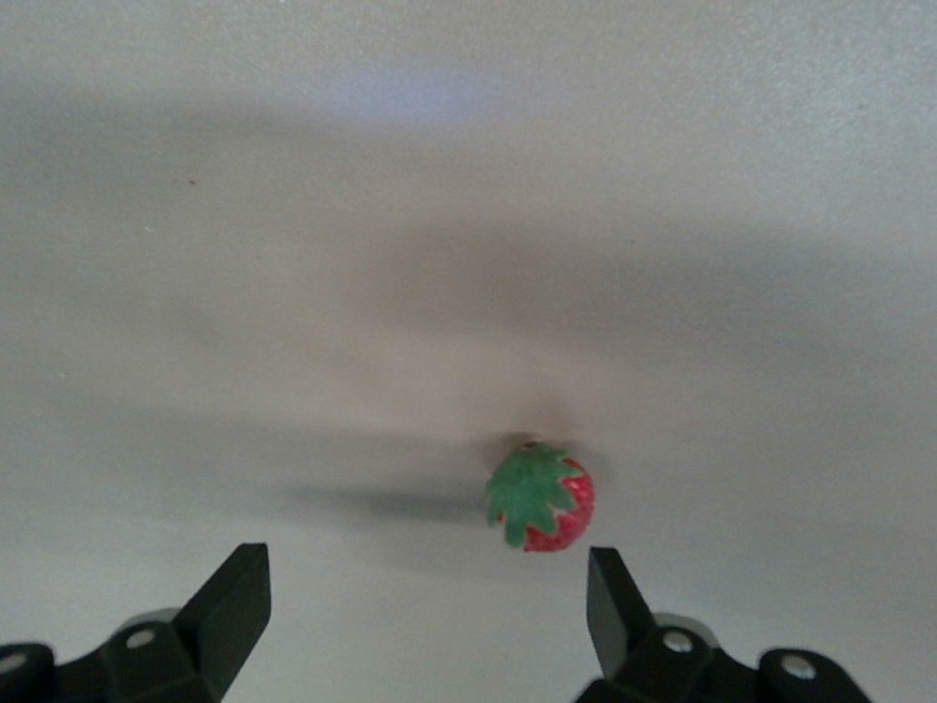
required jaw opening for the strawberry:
3.1 centimetres.
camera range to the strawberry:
16.4 centimetres.
